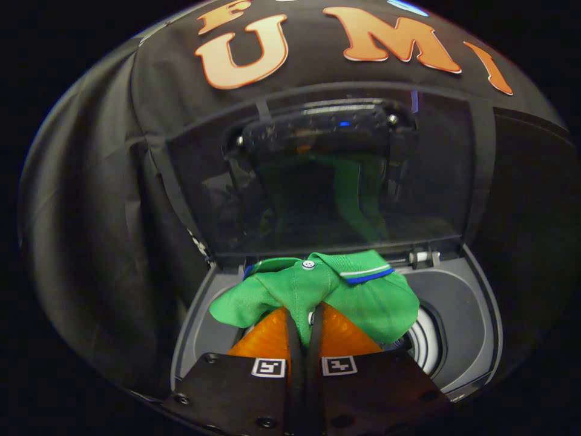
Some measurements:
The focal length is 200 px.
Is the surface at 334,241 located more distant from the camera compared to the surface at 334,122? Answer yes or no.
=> Yes.
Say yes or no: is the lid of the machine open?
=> Yes, the lid is raised.
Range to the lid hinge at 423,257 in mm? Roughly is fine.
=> 208 mm.
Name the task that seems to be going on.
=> Loading a shirt into a top-opening washer
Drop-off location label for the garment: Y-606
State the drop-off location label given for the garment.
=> Y-606
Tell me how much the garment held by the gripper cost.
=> The photo can't show what the garment cost.
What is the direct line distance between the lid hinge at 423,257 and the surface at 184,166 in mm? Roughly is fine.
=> 335 mm.
